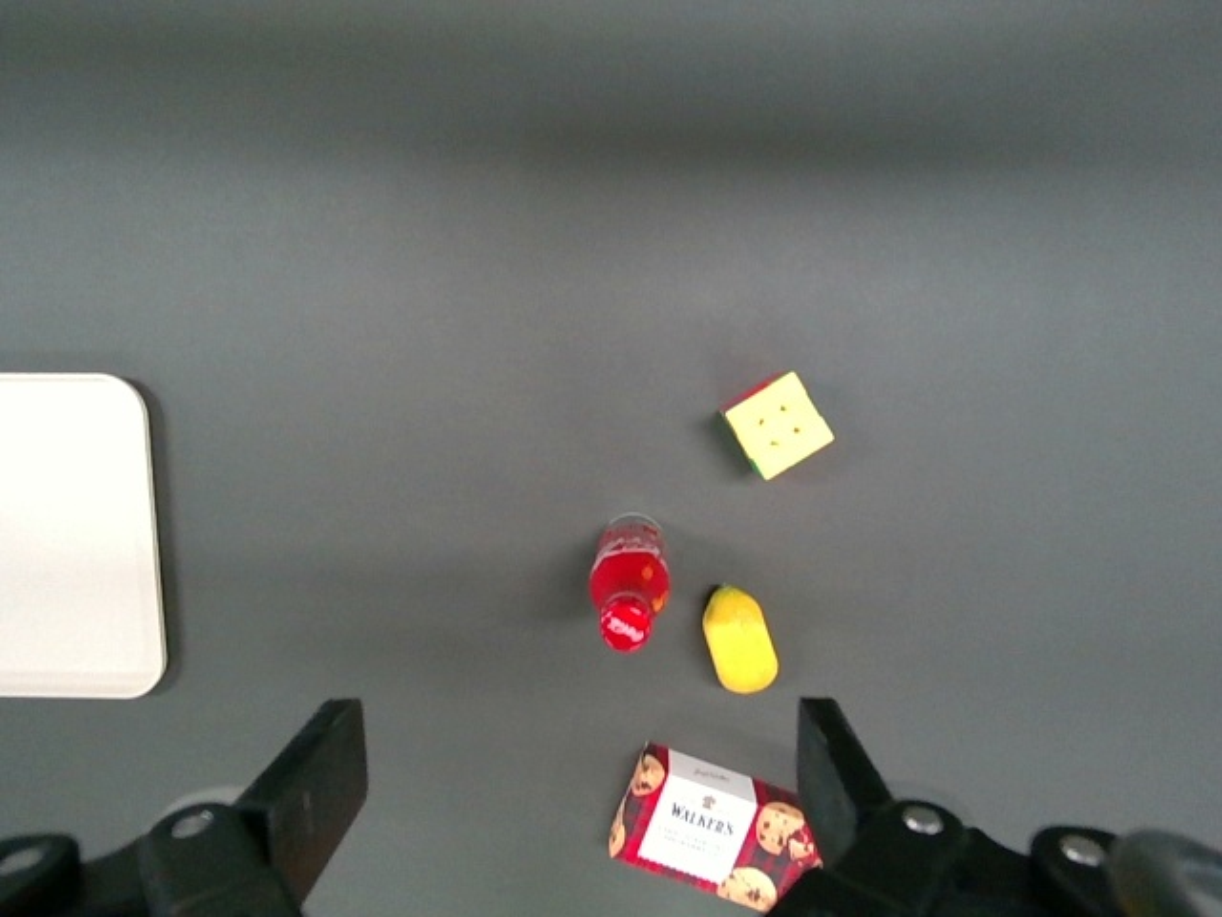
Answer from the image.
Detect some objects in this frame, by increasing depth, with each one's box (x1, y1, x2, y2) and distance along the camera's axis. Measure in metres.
- red bottle: [590, 514, 670, 651], 0.449 m
- yellow cube: [722, 371, 834, 480], 0.515 m
- yellow mango: [703, 585, 779, 693], 0.541 m
- red cookie box: [609, 743, 821, 911], 0.568 m
- white tray: [0, 374, 166, 697], 0.600 m

